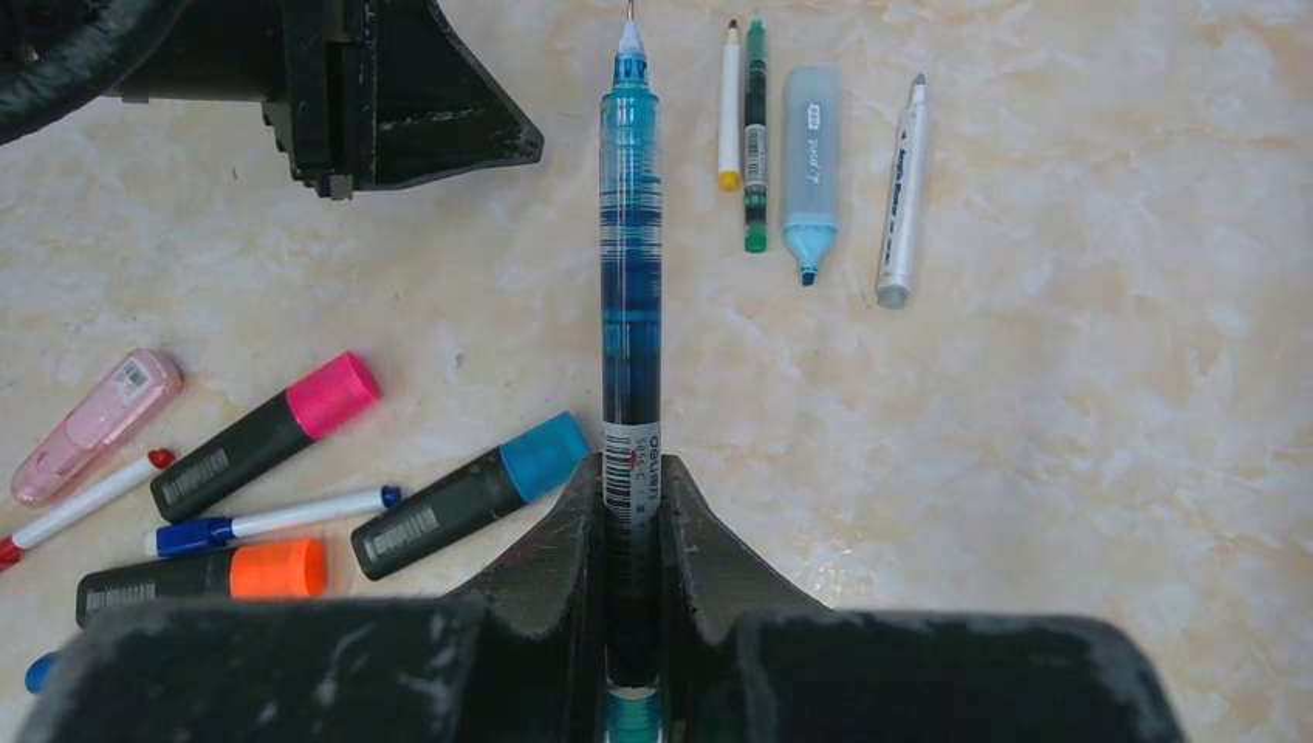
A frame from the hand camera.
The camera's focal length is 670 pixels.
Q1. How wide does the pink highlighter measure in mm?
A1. 24

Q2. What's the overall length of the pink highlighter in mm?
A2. 88

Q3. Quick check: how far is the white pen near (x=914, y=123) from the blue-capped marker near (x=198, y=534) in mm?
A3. 356

